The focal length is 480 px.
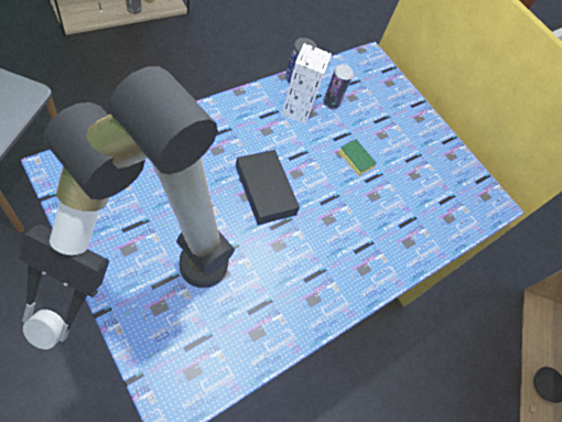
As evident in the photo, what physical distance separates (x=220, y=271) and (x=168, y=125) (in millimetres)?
592

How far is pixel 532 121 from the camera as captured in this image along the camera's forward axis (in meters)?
1.225

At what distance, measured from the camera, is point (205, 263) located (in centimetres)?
93.8

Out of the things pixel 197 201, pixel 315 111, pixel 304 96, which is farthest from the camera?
pixel 315 111

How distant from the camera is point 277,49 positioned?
2.773 meters

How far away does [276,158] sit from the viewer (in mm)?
1195

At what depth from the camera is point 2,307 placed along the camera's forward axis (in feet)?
6.095

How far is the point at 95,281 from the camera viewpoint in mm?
661

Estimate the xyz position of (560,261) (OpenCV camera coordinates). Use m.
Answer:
(1.449, 0.263, 2.426)

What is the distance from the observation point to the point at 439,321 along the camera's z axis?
7.054ft

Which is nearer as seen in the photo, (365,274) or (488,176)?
(365,274)

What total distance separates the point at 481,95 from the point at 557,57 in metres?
0.246

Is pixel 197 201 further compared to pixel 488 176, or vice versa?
pixel 488 176

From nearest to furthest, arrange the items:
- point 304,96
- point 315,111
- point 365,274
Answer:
1. point 365,274
2. point 304,96
3. point 315,111

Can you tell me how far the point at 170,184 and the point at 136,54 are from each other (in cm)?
218.8

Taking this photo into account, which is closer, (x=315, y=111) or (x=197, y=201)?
(x=197, y=201)

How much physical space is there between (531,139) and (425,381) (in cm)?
119.0

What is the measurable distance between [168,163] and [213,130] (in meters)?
0.062

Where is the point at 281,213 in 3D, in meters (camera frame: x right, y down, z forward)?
(0.001, 0.005, 1.131)

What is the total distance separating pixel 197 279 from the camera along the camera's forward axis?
1.024 meters

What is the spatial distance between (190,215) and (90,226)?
0.145 m

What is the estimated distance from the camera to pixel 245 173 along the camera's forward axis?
1157 millimetres

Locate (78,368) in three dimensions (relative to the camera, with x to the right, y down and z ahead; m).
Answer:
(-0.747, 0.582, 1.806)
